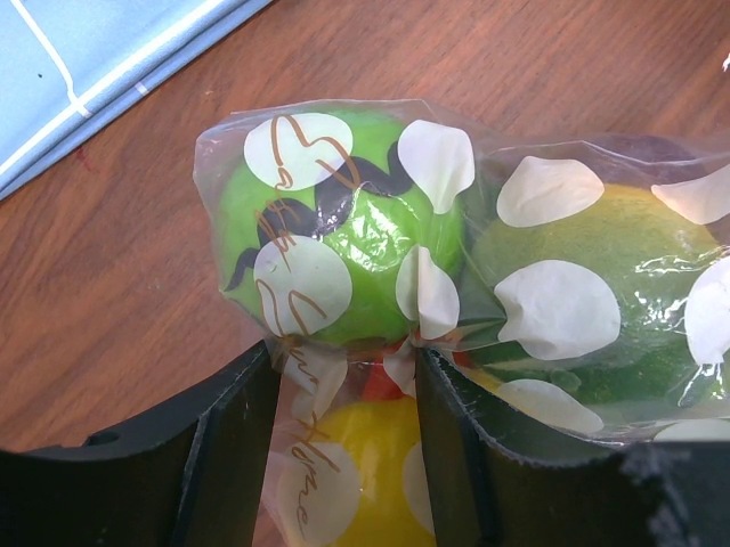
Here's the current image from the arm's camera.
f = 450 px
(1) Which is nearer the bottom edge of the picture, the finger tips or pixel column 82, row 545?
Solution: Pixel column 82, row 545 is nearer the bottom of the picture than the finger tips.
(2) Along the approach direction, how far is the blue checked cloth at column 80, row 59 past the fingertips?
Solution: It's 0.107 metres.
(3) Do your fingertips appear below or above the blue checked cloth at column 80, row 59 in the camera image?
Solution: The fingertips appear below the blue checked cloth at column 80, row 59 in the camera image.
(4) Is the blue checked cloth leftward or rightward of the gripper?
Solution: Left!
